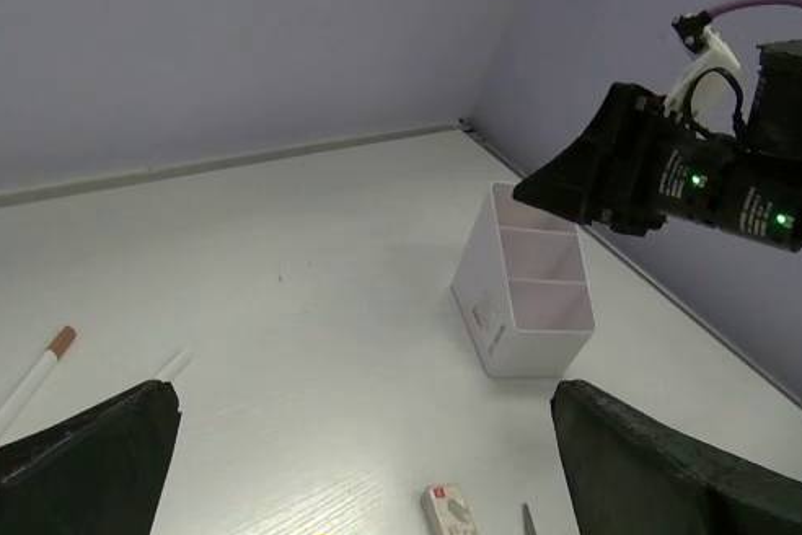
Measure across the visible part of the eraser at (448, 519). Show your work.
Actual size: about 3.4 cm
Opposite edges: (428, 526), (469, 514)
Apparent size = sqrt((469 - 428)^2 + (526 - 514)^2) = 43 px
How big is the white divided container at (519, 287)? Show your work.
Actual size: about 19.7 cm
Opposite edges: (502, 184), (535, 375)
Apparent size = sqrt((535 - 502)^2 + (375 - 184)^2) = 194 px
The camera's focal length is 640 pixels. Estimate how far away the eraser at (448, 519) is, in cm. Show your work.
Distance from the camera = focal length * actual size / apparent size = 640 * 3.4 / 43 = 50.6 cm
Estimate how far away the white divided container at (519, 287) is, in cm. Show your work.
Distance from the camera = focal length * actual size / apparent size = 640 * 19.7 / 194 = 65.0 cm
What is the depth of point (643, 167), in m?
0.445
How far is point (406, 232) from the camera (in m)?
0.777
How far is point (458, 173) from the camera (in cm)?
91.5
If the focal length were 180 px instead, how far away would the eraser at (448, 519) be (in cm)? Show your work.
Distance from the camera = focal length * actual size / apparent size = 180 * 3.4 / 43 = 14.2 cm
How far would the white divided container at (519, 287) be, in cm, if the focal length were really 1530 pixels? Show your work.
Distance from the camera = focal length * actual size / apparent size = 1530 * 19.7 / 194 = 155.4 cm
